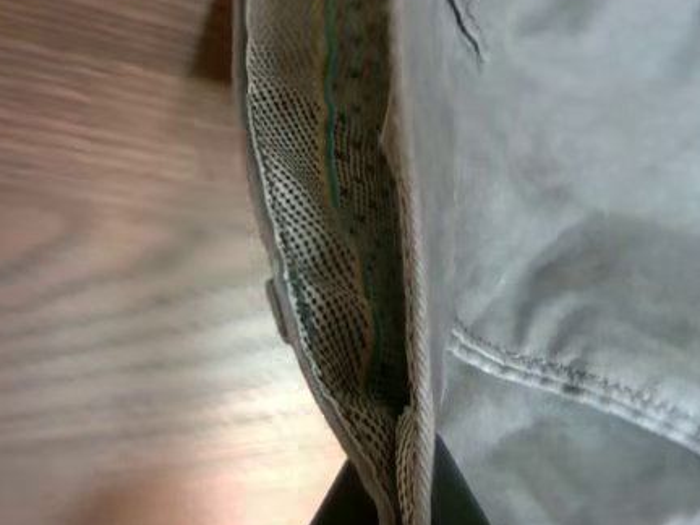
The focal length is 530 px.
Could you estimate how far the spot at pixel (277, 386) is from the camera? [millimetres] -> Close to 189 millimetres.
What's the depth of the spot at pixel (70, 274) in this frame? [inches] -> Its depth is about 6.2 inches.
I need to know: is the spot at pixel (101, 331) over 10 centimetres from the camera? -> Yes.
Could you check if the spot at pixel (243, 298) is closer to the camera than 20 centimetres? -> Yes.
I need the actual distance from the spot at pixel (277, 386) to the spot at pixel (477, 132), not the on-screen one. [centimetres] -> Close to 11.0 centimetres.
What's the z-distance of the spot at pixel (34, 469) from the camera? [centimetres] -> Around 18.0 centimetres.
